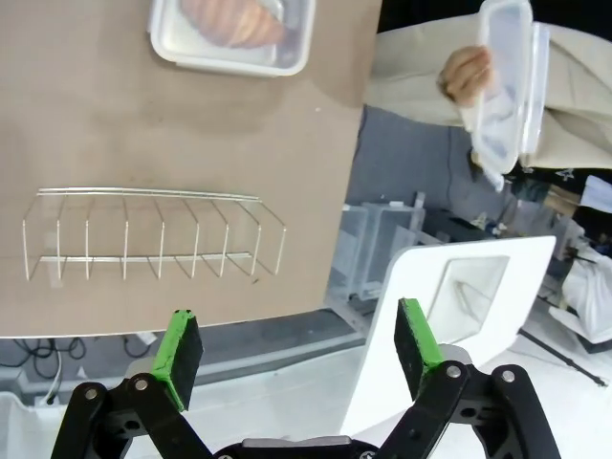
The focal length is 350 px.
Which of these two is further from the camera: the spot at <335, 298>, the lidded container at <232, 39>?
The spot at <335, 298>
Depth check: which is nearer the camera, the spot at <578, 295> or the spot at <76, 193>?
The spot at <76, 193>
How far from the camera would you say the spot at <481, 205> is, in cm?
243.4cm
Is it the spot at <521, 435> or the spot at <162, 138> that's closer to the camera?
The spot at <521, 435>
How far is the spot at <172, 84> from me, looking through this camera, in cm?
37.7cm
